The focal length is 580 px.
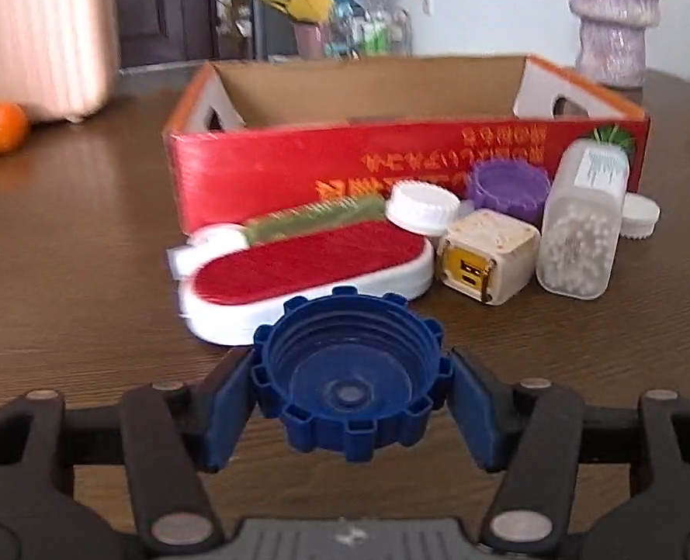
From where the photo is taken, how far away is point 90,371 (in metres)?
0.26

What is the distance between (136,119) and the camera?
0.61 meters

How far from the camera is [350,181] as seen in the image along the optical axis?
35.5 centimetres

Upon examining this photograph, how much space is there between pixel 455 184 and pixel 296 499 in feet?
0.77

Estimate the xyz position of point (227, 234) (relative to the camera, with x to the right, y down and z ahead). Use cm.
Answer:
(-6.5, -2.4, 31.3)

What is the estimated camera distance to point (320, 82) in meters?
0.54

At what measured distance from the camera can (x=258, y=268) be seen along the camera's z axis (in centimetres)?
28.0

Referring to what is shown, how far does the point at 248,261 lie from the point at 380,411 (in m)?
0.16

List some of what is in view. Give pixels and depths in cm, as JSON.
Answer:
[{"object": "pink suitcase", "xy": [0, 17], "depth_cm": 51.2}, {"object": "blue toothed cap", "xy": [349, 370], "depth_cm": 14.5}, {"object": "beige cube", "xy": [486, 258], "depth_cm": 28.6}, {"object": "purple lid", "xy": [508, 187], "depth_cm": 33.1}, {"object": "open red cardboard box", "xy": [403, 164], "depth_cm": 35.4}, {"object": "red-and-white lint brush", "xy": [311, 278], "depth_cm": 27.4}]

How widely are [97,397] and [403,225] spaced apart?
0.18 m

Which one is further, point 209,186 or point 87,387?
point 209,186

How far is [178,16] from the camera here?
4297 mm

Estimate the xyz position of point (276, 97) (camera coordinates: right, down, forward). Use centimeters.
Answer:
(-6.6, -17.4, 53.6)

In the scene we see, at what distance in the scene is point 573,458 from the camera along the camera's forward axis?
7.7cm

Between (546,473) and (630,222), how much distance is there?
32.0cm

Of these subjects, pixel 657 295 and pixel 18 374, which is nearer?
pixel 18 374

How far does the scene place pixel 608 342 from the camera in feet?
0.87

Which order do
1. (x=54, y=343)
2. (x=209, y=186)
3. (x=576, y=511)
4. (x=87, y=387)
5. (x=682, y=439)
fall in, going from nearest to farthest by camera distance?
(x=682, y=439), (x=576, y=511), (x=87, y=387), (x=54, y=343), (x=209, y=186)
